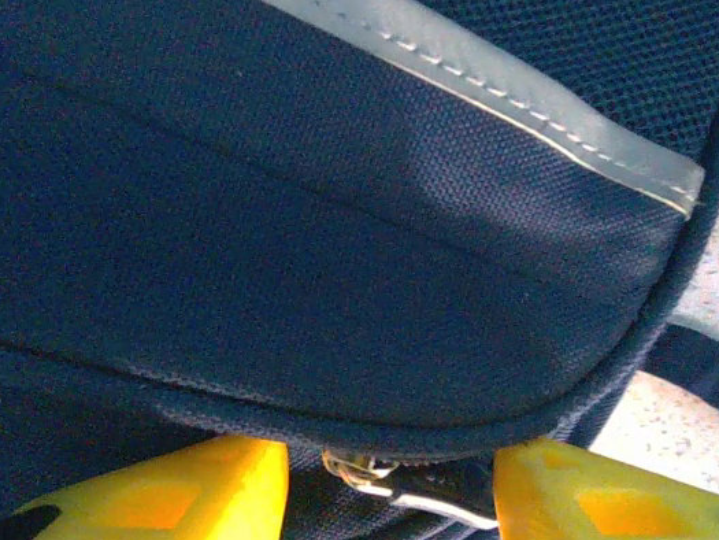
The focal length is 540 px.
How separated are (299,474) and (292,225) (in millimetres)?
48

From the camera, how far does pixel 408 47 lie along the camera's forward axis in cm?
7.2

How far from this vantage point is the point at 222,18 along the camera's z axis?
6.8cm

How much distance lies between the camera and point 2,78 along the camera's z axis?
0.209 ft

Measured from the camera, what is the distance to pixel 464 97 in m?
0.075

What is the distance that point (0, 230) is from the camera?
64mm

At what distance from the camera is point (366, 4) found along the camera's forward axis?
2.80 inches

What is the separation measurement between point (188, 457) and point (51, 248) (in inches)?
1.38

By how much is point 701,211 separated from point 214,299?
77mm

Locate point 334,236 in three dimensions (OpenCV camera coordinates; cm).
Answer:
(-0.3, -0.5, 7.5)

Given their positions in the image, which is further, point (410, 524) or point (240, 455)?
point (410, 524)

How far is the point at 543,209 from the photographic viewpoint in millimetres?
78

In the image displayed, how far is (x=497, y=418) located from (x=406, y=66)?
52mm

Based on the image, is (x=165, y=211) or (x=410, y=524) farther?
(x=410, y=524)

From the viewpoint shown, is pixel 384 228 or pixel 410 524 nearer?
pixel 384 228

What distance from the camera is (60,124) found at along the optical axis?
0.216ft

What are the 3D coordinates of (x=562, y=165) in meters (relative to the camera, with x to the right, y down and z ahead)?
(0.030, -0.016, 0.079)

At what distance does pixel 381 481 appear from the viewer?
0.087 metres

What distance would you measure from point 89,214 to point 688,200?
0.289 feet

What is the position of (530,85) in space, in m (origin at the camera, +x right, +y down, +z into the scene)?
(0.025, -0.027, 0.077)
